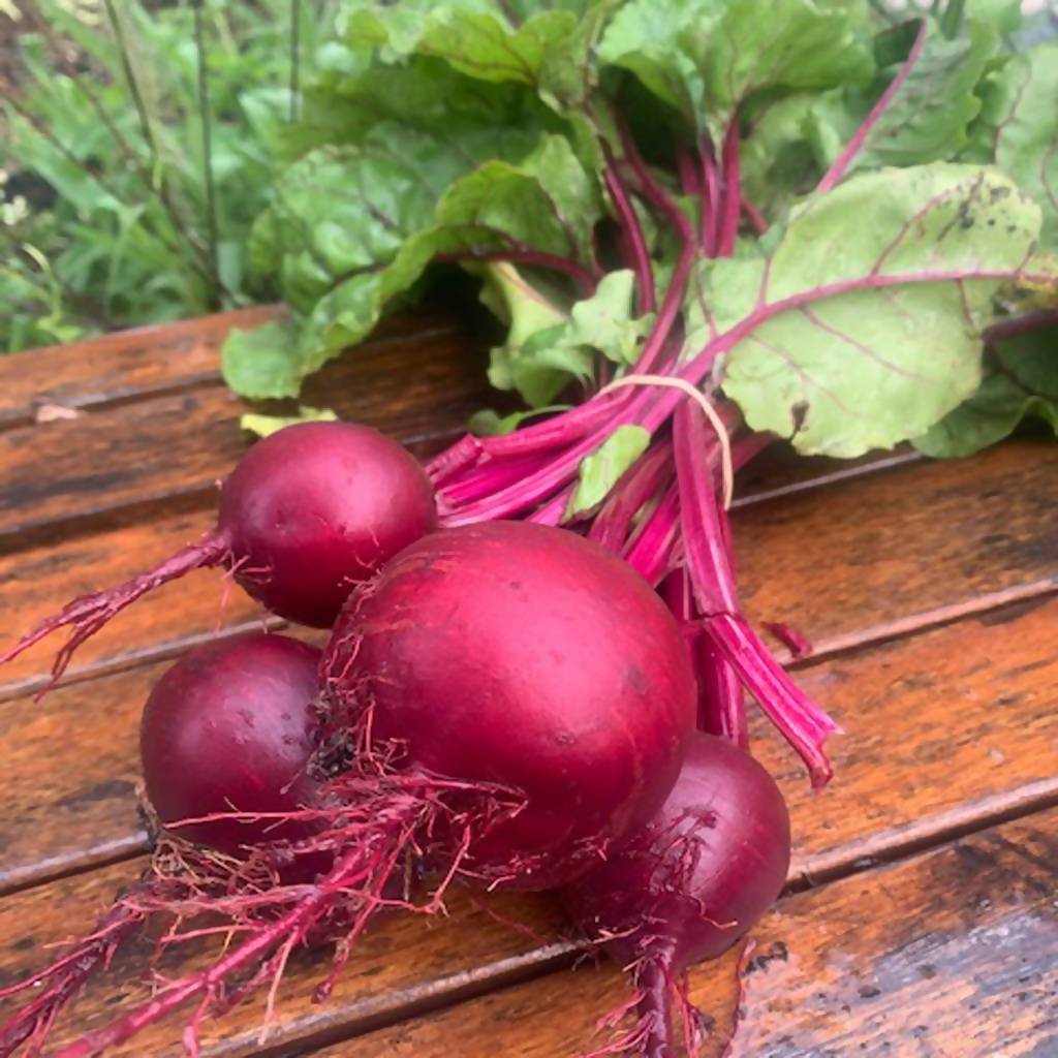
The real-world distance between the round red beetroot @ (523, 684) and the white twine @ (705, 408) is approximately 13.3 centimetres.
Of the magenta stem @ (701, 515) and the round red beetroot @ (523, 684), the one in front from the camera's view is the round red beetroot.
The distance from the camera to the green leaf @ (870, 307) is 50.7 centimetres.
